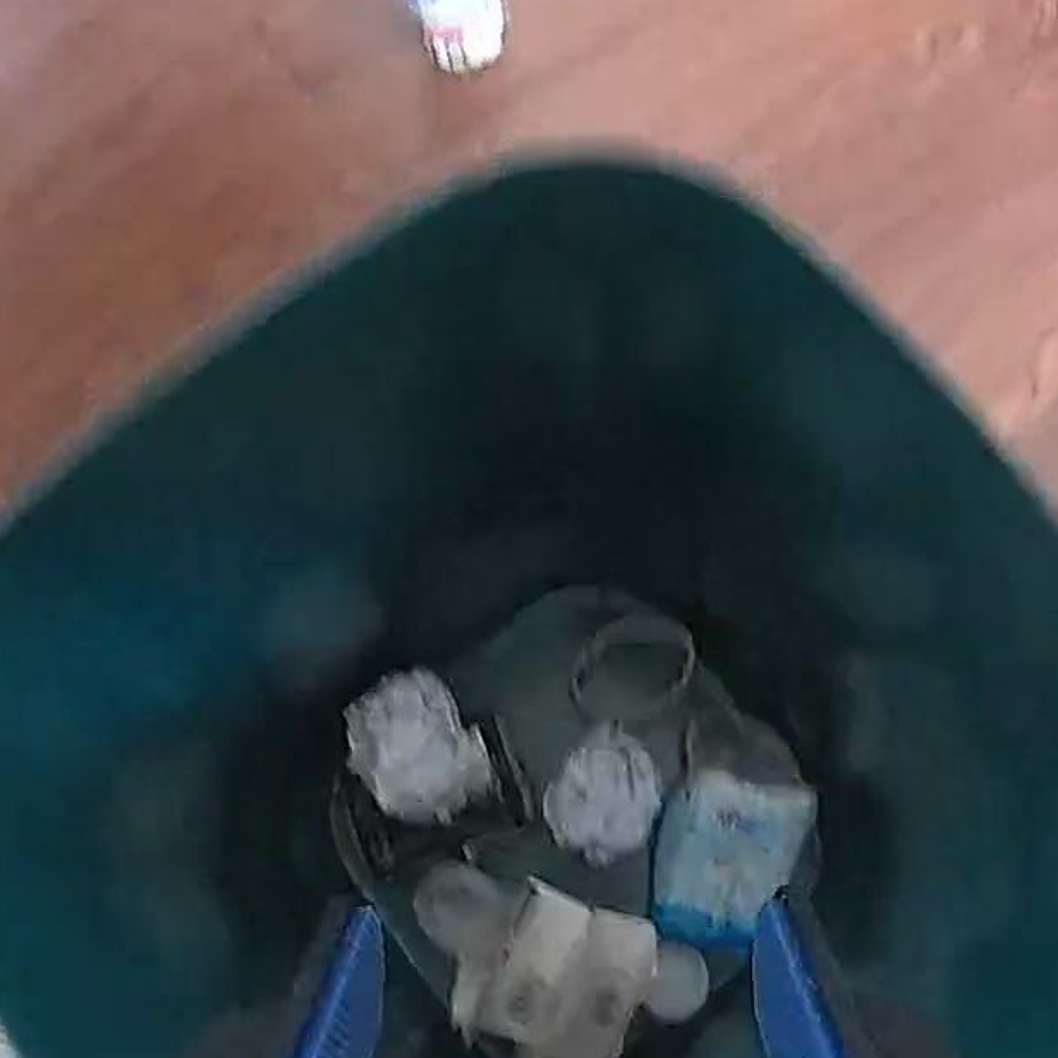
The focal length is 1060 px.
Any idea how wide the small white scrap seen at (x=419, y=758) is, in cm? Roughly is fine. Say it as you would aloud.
Five centimetres

